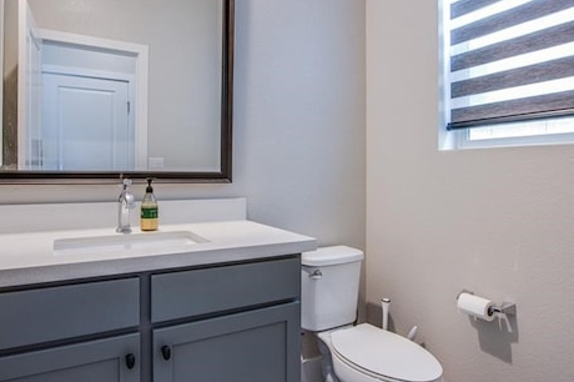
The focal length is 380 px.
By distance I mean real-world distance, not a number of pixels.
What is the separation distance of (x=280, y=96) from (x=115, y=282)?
118cm

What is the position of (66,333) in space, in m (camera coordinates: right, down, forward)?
(-0.54, 0.35, 0.93)

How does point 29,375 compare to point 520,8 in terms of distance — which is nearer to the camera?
point 29,375

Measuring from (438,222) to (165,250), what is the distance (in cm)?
125

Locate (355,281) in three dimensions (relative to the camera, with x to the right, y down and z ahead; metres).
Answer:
(0.31, 0.42, 1.83)

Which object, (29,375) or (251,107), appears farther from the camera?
(251,107)

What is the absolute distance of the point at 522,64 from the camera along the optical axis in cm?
150

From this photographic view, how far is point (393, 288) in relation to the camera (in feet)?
6.66

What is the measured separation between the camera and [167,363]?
3.49 ft

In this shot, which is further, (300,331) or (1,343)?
(300,331)

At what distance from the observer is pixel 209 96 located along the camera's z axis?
1.65 meters

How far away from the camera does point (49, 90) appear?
1.33 metres

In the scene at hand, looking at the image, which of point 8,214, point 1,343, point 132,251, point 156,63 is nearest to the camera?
point 1,343

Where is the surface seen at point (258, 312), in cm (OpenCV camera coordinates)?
(-9, 38, 122)

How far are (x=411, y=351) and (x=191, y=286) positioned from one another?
937mm

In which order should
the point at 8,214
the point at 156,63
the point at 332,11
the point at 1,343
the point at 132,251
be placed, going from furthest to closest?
the point at 332,11 → the point at 156,63 → the point at 8,214 → the point at 132,251 → the point at 1,343

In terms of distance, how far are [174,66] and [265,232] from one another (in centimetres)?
80

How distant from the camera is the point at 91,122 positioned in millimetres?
1399

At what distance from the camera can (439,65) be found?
1762mm

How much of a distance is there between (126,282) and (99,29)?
99 centimetres

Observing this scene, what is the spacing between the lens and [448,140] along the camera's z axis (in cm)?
179

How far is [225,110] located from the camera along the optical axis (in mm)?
1682

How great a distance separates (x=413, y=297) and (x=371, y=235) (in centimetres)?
38
